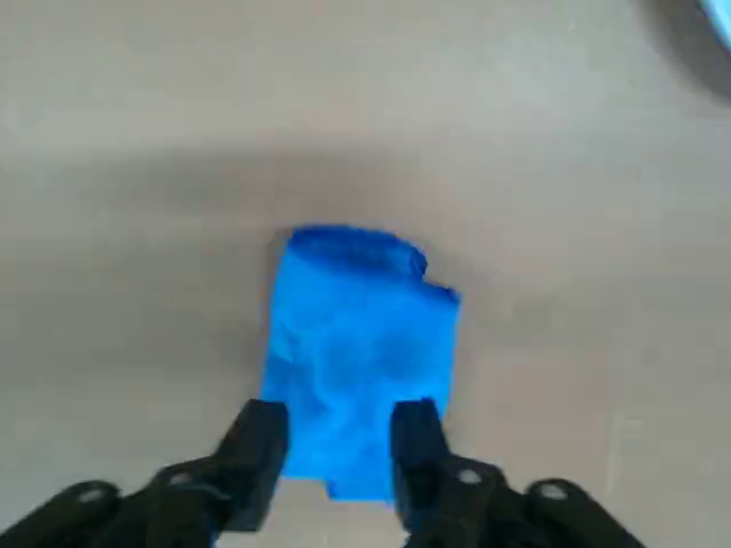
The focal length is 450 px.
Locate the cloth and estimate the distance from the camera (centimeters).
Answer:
(359, 354), 23 centimetres
